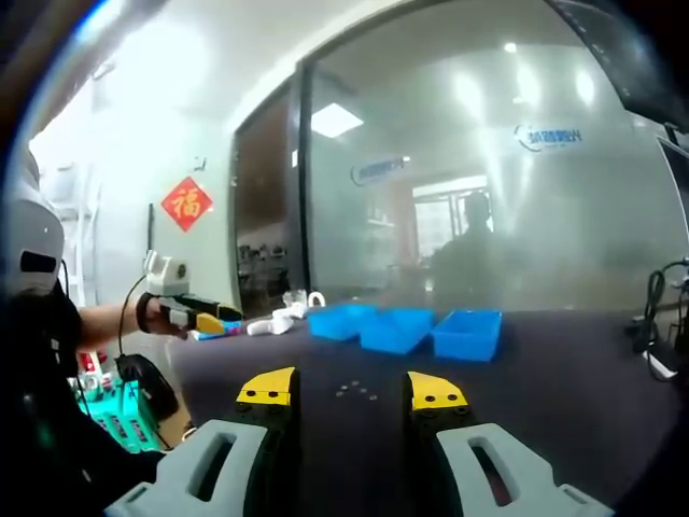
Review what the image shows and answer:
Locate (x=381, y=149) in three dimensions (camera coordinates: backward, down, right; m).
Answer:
(-0.788, -0.445, 0.093)

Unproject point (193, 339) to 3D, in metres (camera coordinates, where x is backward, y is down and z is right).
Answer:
(-0.506, 0.212, -0.470)

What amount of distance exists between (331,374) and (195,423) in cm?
23.6

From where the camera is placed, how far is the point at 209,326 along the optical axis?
26.0cm

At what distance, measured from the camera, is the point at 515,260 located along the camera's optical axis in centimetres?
55.3

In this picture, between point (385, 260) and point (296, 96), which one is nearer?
point (385, 260)

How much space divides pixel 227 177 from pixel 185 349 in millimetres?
1641

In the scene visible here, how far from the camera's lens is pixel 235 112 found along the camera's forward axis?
153.8cm

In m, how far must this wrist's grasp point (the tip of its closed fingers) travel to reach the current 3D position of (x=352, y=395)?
0.20

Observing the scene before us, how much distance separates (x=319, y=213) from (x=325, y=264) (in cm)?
23.3

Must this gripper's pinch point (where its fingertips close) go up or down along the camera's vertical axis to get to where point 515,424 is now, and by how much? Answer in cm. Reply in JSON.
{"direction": "down", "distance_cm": 11.5}

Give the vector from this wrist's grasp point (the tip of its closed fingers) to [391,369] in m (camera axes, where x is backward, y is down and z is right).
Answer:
(-0.225, 0.119, 0.046)

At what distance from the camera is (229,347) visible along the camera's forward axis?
0.47 metres

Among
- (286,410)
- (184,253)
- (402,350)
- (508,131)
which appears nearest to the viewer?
(286,410)

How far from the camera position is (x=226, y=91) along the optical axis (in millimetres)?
1409

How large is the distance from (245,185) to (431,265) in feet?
4.97

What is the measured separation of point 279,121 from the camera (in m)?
1.26

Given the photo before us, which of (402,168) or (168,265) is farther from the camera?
(402,168)

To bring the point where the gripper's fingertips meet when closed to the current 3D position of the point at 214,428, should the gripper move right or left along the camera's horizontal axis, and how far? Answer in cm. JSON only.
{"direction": "left", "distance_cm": 5.8}

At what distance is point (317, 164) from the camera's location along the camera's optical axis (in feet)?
3.28

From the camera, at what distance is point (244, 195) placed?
156.7 cm

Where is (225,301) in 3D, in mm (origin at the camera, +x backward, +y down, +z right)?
(-1614, 283, -1063)

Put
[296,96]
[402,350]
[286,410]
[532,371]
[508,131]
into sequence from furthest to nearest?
1. [296,96]
2. [508,131]
3. [402,350]
4. [532,371]
5. [286,410]

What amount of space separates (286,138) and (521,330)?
1306mm

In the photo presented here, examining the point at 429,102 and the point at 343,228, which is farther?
the point at 343,228

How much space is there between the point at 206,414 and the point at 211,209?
174.7 centimetres

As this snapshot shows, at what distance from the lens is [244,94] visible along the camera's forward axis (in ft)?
4.93
